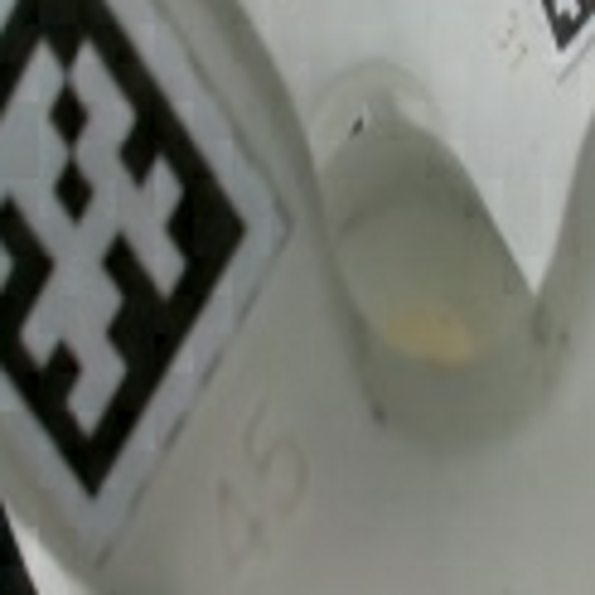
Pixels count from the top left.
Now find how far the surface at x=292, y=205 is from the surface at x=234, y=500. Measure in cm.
1.7 centimetres
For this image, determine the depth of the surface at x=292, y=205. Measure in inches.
2.5 inches
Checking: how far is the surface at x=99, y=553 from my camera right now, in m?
0.072 metres
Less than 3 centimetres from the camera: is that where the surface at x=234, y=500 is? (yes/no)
no
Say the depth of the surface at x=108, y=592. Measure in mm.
74 millimetres
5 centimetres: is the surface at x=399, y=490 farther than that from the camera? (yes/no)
yes
